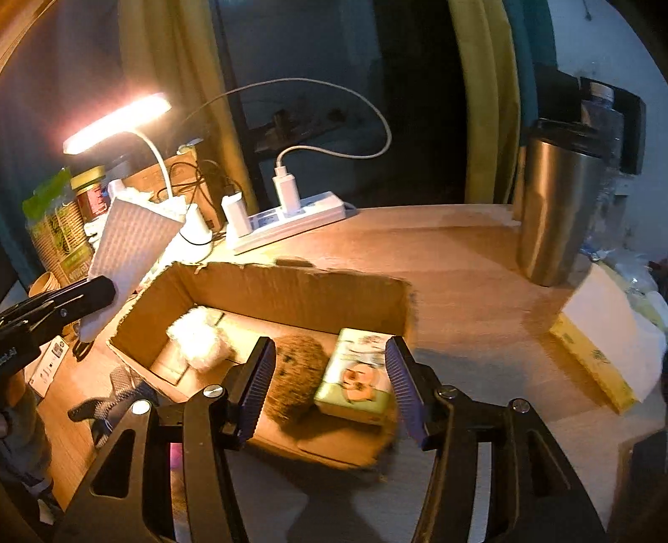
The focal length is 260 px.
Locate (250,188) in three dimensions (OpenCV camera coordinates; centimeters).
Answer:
(-18.3, -18.1, 52.6)

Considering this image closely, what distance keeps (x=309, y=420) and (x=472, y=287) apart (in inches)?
7.94

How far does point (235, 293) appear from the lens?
0.246 m

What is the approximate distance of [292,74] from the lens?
1.794 feet

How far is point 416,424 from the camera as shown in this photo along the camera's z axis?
7.0 cm

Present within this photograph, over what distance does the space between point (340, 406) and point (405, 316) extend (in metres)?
0.080

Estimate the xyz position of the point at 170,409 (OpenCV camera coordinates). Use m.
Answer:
(-0.056, 0.047, 0.067)

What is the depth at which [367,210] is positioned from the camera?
0.417m

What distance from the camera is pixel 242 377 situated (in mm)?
85

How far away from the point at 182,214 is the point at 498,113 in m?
0.821

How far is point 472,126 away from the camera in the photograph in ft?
1.957

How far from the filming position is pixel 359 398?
147 millimetres

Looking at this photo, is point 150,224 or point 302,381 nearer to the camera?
point 150,224

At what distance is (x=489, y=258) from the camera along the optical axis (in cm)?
27.1

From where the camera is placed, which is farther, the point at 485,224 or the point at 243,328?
the point at 485,224

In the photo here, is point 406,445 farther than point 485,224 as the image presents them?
No

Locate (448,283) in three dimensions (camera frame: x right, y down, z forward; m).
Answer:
(0.120, 0.012, 0.255)

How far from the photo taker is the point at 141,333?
21.5cm

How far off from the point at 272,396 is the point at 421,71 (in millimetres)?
852

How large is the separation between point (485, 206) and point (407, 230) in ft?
0.514

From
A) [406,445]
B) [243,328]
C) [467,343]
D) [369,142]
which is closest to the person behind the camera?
[406,445]

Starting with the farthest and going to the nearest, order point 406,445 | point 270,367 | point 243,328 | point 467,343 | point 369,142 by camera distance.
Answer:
point 369,142 → point 243,328 → point 467,343 → point 406,445 → point 270,367

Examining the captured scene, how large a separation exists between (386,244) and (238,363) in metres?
0.229
